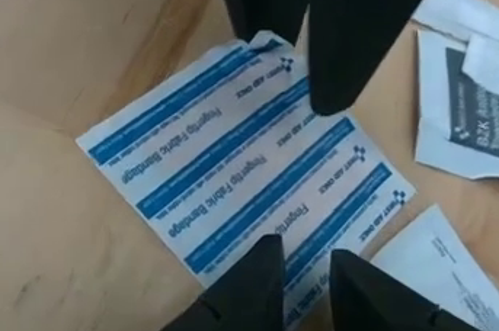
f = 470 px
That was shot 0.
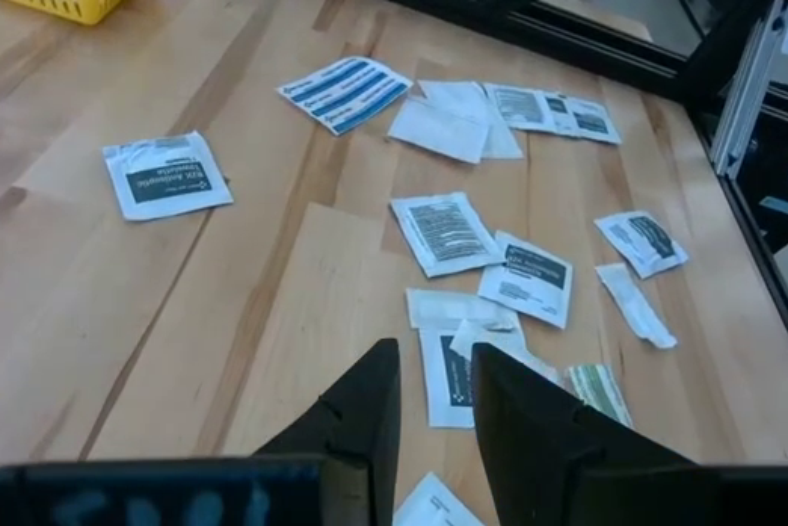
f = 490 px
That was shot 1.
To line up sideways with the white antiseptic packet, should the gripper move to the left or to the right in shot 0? right
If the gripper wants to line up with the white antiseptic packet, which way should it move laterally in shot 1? left
